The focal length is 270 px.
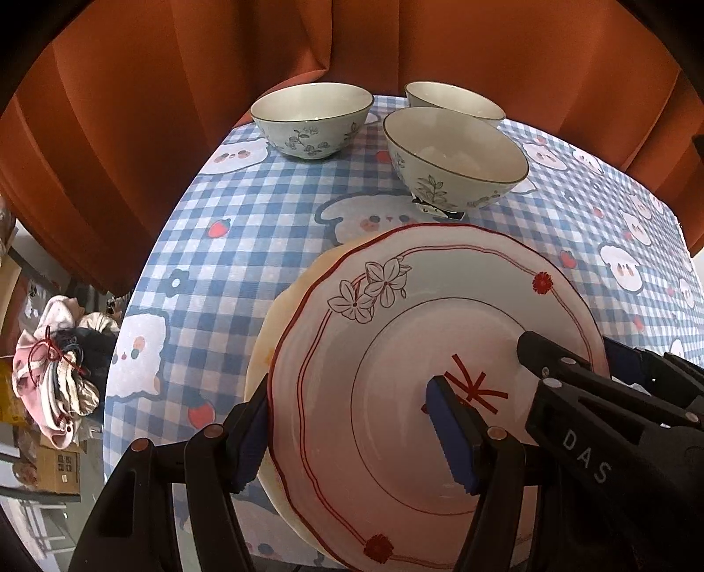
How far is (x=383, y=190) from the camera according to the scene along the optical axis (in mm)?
243

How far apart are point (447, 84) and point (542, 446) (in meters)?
0.404

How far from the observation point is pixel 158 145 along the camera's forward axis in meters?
0.346

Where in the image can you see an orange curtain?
(175, 88)

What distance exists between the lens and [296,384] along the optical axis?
0.334ft

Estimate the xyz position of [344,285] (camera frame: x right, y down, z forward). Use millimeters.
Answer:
(-5, -9, 118)

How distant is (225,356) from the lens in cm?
16.9

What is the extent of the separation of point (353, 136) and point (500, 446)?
0.270 metres

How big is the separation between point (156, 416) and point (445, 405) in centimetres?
19.0

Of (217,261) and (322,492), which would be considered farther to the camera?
(217,261)

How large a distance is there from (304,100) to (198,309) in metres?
0.257

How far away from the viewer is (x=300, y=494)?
0.279 ft

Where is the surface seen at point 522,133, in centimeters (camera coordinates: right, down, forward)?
(30.6, -31.7, 34.8)

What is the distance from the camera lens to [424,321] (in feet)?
0.443

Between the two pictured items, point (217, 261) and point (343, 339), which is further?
point (217, 261)

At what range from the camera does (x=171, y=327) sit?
17.7 centimetres

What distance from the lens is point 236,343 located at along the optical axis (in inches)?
6.83

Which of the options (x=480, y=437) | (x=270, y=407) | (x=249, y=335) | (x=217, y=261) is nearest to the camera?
(x=480, y=437)
